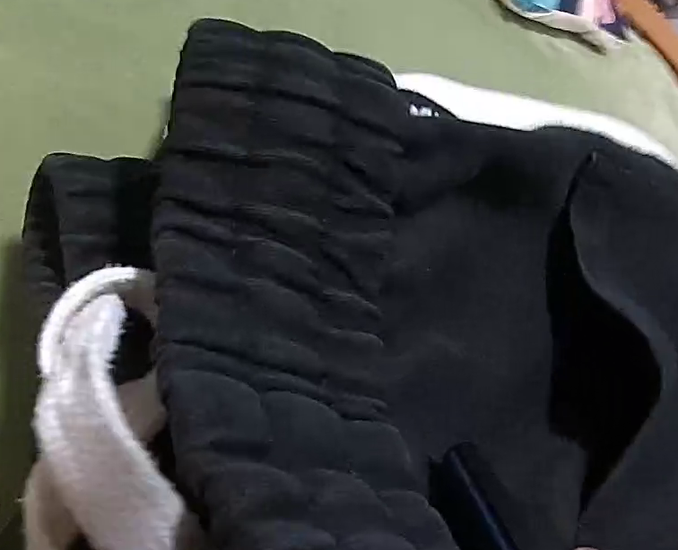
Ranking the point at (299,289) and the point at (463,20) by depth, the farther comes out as the point at (463,20).
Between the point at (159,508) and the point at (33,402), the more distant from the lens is the point at (33,402).
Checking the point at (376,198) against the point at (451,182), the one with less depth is the point at (376,198).
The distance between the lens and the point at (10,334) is 12 cm.
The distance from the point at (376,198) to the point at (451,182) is 3 cm.
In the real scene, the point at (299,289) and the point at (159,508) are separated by 5 cm, point to point.
